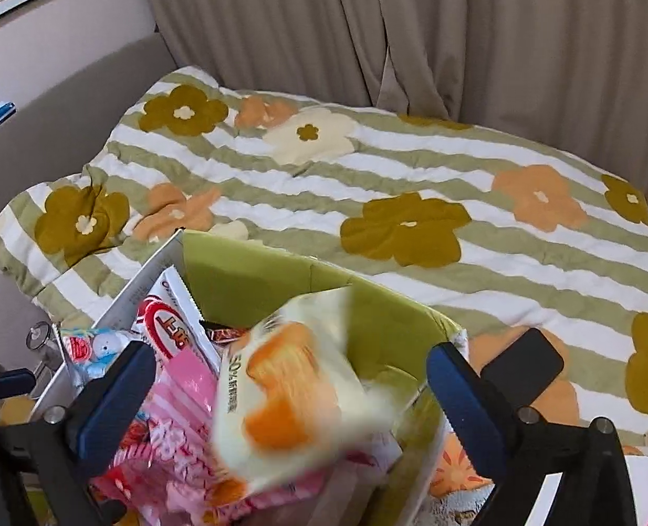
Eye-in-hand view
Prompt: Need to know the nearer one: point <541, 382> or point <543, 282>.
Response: Point <541, 382>.

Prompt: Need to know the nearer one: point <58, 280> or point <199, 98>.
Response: Point <58, 280>.

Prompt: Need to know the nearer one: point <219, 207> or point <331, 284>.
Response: Point <331, 284>.

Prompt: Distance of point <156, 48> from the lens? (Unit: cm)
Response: About 104.0 centimetres.

